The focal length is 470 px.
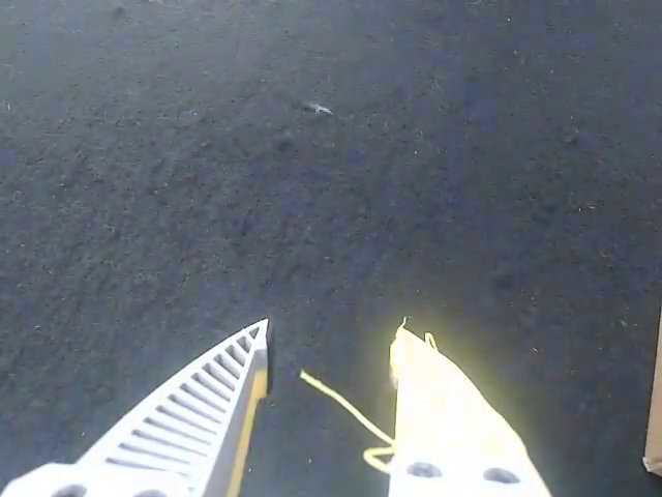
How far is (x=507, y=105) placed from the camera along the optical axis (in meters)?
0.27

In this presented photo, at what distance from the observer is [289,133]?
262mm

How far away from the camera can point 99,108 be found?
0.902 feet

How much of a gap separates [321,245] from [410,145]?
0.08 meters

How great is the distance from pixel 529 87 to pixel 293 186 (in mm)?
157

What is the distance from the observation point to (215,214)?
232 mm

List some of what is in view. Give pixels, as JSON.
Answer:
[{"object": "loose yellow thread", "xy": [353, 409]}]

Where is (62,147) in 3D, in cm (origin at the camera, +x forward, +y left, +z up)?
(25.8, 14.0, 5.2)

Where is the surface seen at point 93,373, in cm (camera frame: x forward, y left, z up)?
(19.0, 9.1, -5.2)

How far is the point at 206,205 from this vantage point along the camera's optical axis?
9.26 inches

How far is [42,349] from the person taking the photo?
0.20 m

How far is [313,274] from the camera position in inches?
8.39

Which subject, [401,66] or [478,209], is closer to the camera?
[478,209]

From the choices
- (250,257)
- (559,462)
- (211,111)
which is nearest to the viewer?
(559,462)

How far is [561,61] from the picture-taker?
0.29 metres

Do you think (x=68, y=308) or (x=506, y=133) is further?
(x=506, y=133)

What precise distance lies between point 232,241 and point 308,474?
0.11m

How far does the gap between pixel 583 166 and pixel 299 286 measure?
0.16 m
